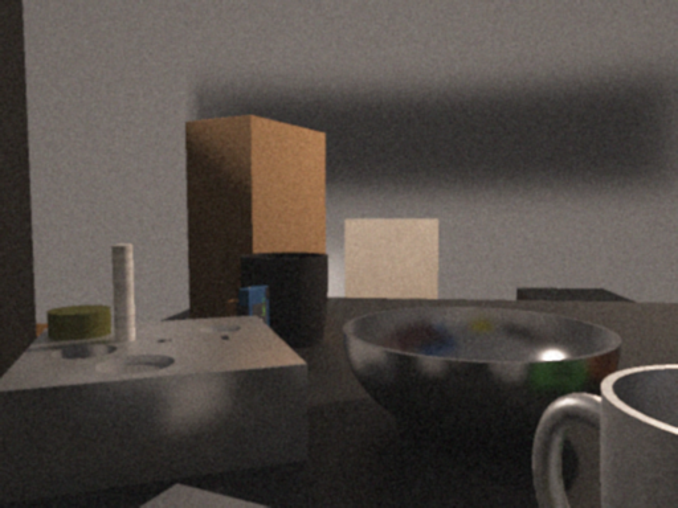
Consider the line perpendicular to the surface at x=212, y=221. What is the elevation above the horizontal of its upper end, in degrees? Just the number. 0
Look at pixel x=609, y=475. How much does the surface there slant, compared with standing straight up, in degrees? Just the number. 2
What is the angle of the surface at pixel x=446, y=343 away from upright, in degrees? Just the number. 29
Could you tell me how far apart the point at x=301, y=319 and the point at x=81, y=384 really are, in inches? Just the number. 12
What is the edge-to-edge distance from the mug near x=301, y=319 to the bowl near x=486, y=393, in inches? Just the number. 6
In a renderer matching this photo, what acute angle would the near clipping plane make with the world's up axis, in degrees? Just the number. 4
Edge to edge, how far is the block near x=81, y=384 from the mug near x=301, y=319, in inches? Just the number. 4
